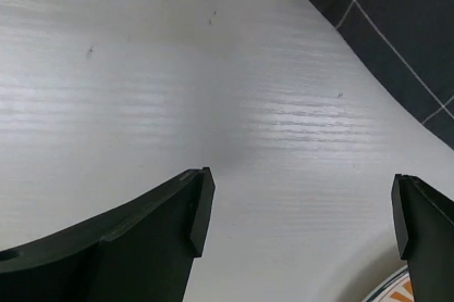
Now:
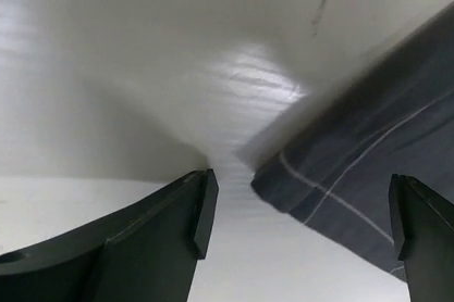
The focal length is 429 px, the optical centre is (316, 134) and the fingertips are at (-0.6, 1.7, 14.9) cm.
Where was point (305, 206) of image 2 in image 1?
[336, 9]
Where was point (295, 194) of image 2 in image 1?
out of view
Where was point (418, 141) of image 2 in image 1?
out of view
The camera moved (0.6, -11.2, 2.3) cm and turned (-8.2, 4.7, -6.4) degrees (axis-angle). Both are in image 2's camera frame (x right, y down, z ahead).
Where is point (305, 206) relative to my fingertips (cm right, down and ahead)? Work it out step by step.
Same point in image 1: (336, 9)
Lens distortion: small
Corrected for the turn = (336, 9) rotated by (8.2, -4.7, 6.4) degrees = (319, -59)
Disparity in y = -59 - 206 = -265 px
Pixels from centre = -59 - 134 = -193 px
Depth = (focal length * move down - pixels from centre * move ahead) / disparity = (429 * (-11.2) - (-193) * 2.3) / (-265) = (-4804.8 - (-443.9)) / (-265) = -4360.9 / (-265) = 16.5 cm
Right of the camera = (x - centre x) * depth / focal length = (305 - 316) * 16.5 / 429 = -0.4 cm
Down from the camera = (y - centre y) * depth / focal length = (206 - 134) * 16.5 / 429 = 2.8 cm
From the fingertips = (right, down, depth) - fingertips = (-0.4, 2.8, 16.5) - (-0.6, 1.7, 14.9) = (0.2, 1.1, 1.6) cm
If I closed now, would that point be between the fingertips? no
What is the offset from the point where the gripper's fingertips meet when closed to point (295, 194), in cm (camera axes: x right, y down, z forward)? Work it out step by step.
Same point in image 1: out of view, so can't triangulate
Depth by eye ≈ 16.0 cm
Right of the camera = (x - centre x) * depth / focal length = (295 - 316) * 16.0 / 429 = -0.8 cm
Down from the camera = (y - centre y) * depth / focal length = (194 - 134) * 16.0 / 429 = 2.2 cm
From the fingertips = (right, down, depth) - fingertips = (-0.8, 2.2, 16.0) - (-0.6, 1.7, 14.9) = (-0.2, 0.5, 1.1) cm
If I closed now, would that point be between the fingertips? maybe
